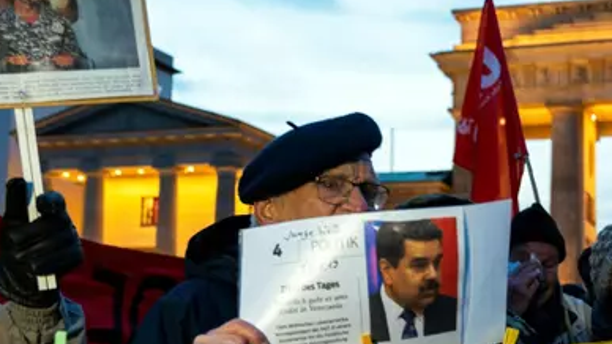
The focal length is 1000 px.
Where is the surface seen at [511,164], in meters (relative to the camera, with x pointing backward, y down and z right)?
(-7.06, -0.05, 1.47)

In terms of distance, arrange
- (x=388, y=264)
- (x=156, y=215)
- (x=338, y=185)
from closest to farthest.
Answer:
(x=388, y=264), (x=338, y=185), (x=156, y=215)

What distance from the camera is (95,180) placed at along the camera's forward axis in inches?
1720

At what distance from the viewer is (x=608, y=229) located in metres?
4.09

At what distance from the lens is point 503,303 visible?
218 cm

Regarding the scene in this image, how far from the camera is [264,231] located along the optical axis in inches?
83.1

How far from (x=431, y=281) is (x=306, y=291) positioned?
0.86 feet

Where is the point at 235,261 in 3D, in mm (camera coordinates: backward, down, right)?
(-2874, 256, -199)

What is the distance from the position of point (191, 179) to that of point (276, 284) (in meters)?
41.0

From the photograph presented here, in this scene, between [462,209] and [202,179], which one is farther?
[202,179]

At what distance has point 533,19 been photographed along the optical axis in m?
38.1

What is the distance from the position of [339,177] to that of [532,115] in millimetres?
37322

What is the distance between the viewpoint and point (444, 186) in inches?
1110

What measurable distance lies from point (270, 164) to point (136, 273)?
3995 mm

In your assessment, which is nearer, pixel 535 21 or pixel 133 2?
pixel 133 2

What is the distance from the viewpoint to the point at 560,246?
520 centimetres

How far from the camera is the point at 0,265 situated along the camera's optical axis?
7.18ft

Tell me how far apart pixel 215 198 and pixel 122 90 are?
40022mm

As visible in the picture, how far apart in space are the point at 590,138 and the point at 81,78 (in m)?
39.1

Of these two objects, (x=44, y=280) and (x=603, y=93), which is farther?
(x=603, y=93)

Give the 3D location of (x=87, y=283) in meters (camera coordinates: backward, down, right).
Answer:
(-6.35, 0.70, -1.36)

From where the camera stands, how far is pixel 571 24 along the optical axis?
123 feet

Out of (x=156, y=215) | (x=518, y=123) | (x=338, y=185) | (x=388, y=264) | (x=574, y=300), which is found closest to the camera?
(x=388, y=264)
